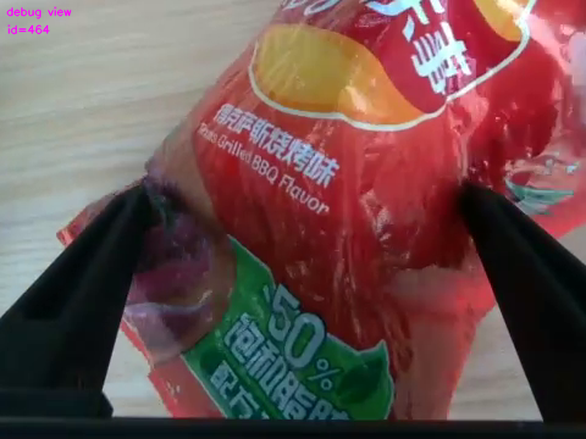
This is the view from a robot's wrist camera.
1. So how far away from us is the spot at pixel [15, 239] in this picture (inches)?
7.7 in
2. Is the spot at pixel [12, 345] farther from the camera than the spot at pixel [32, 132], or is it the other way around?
The spot at pixel [32, 132]
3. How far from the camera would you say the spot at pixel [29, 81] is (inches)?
9.8 in
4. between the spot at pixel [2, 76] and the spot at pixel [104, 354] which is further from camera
The spot at pixel [2, 76]
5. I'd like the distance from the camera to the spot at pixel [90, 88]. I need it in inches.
9.3 in
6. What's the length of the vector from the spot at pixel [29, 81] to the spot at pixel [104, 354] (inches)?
9.3 in
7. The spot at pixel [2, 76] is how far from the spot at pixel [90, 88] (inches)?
2.9 in
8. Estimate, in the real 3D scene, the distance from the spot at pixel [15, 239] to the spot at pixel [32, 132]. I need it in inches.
2.8 in
